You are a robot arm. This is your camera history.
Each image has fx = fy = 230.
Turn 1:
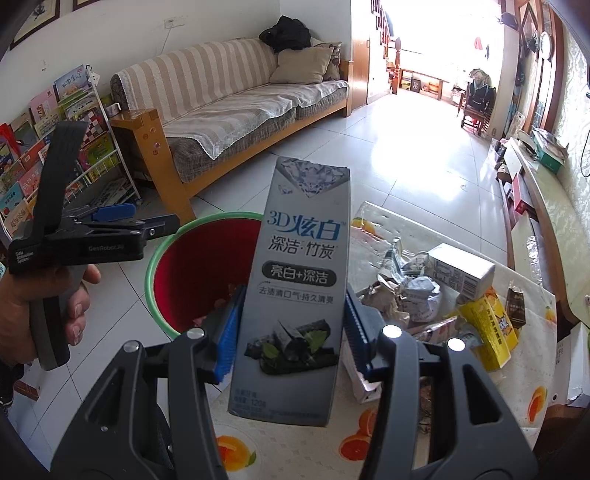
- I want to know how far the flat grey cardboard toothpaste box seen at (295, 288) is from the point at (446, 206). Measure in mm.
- About 1328 mm.
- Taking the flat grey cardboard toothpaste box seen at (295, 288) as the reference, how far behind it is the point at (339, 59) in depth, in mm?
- Estimated 1489 mm.
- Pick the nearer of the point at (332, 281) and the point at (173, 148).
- The point at (332, 281), by the look of it.
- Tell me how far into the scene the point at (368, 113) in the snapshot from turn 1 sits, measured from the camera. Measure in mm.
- Approximately 2148 mm.
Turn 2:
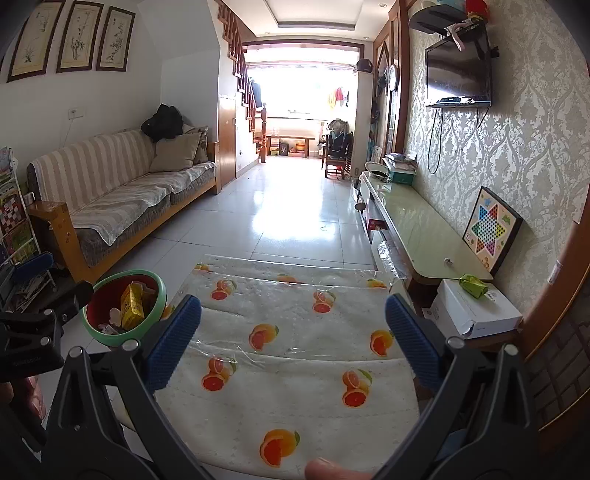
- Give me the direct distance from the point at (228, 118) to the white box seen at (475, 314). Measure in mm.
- Approximately 2910 mm.
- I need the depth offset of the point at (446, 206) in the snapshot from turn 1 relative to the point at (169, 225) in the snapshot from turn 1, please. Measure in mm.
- The gap is 902 mm.
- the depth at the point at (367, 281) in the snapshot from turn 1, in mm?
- The point at (367, 281) in the snapshot from turn 1 sits about 318 mm away.
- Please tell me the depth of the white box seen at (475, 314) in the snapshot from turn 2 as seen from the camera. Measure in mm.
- About 479 mm from the camera.
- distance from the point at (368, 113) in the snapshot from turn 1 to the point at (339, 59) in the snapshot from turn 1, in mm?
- Around 739 mm, point to point.
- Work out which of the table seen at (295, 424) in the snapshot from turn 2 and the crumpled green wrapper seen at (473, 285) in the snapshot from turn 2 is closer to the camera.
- That would be the table.
